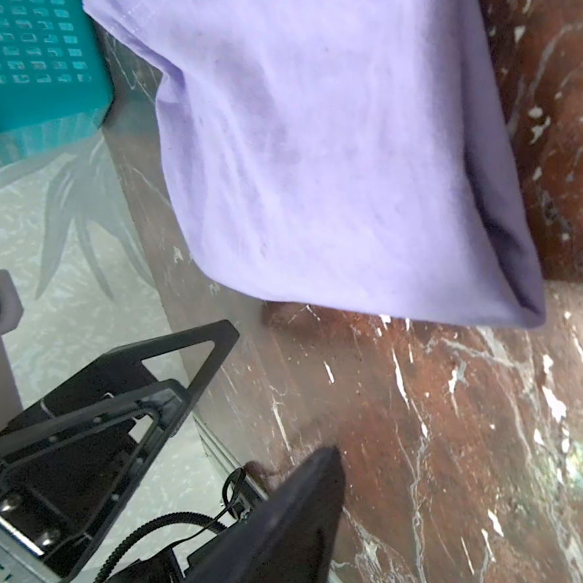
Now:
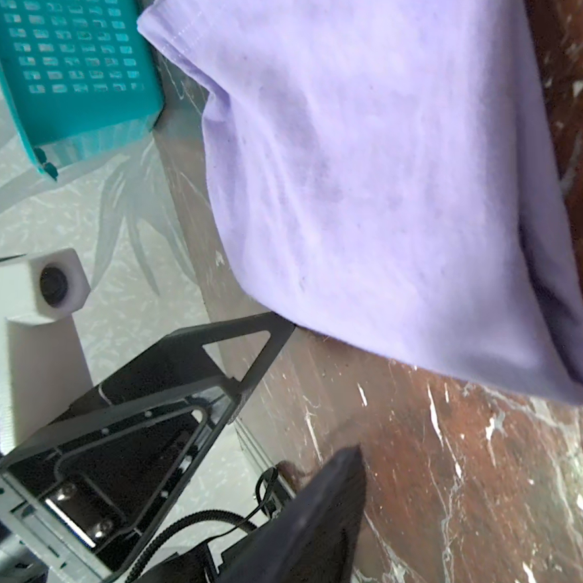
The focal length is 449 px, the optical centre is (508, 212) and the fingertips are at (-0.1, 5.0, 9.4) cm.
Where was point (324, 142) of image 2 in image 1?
[282, 108]
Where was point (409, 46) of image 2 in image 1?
[360, 2]
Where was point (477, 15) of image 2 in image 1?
out of view
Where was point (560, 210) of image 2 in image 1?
[506, 149]
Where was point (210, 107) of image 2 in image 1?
[163, 89]
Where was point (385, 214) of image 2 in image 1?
[342, 165]
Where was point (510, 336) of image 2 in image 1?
[461, 261]
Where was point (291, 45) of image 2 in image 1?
[246, 16]
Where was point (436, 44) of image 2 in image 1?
out of view
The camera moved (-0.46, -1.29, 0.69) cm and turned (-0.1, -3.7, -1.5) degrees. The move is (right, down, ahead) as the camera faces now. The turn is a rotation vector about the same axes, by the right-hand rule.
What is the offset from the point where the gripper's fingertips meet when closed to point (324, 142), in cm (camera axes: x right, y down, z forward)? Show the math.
In image 1: (282, 108)
Lens distortion: small, but non-square pixels can throw off triangulation
Estimated depth ≈ 14.1 cm
Right of the camera = (x - centre x) * depth / focal length = (324 - 508) * 14.1 / 449 = -5.8 cm
Down from the camera = (y - centre y) * depth / focal length = (142 - 212) * 14.1 / 449 = -2.2 cm
From the fingertips = (right, down, depth) - fingertips = (-5.8, -2.2, 14.1) - (-0.1, 5.0, 9.4) = (-5.7, -7.2, 4.7) cm
Would closing now pinch that exact spot? no
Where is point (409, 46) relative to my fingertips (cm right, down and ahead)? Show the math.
In image 1: (360, 2)
Lens distortion: small
Without the rotation = (360, 2) rotated by (0.1, 3.7, 1.5) degrees = (397, 2)
Shift in y = 2 - 46 = -44 px
Pixels from centre = 2 - 212 = -210 px
Depth = (focal length * move down - pixels from centre * move ahead) / shift = (449 * (-1.29) - (-210) * 0.69) / (-44) = (-579.21 - (-144.9)) / (-44) = -434.31 / (-44) = 9.9 cm
Right of the camera ≈ -2.2 cm
Down from the camera ≈ -3.4 cm
From the fingertips = (right, down, depth) - fingertips = (-2.2, -3.4, 9.9) - (-0.1, 5.0, 9.4) = (-2.1, -8.4, 0.5) cm
Would closing now pinch that exact spot? no
